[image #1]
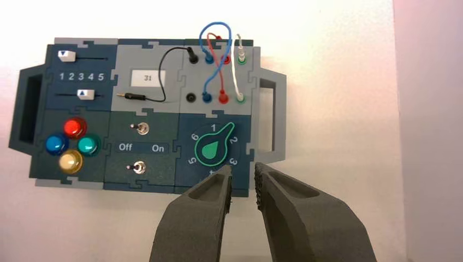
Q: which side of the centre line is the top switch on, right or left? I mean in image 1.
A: left
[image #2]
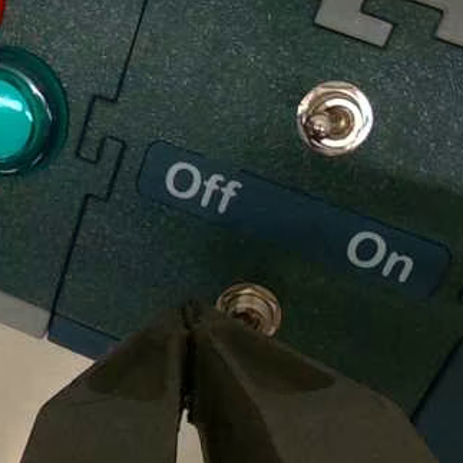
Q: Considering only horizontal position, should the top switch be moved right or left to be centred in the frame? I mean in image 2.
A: left
